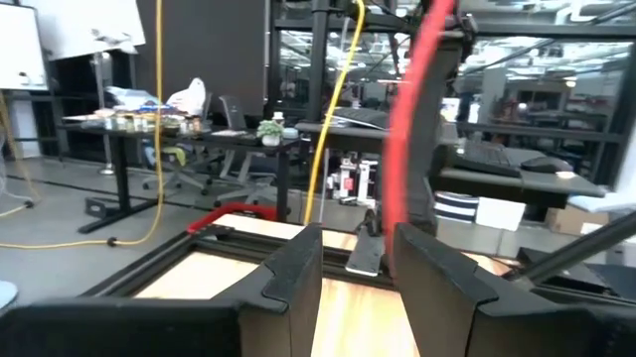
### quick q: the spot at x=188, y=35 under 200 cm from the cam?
No.

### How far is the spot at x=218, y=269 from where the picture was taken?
53 cm.

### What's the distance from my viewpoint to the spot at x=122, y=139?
250 cm.

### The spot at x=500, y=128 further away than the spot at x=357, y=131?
Yes.

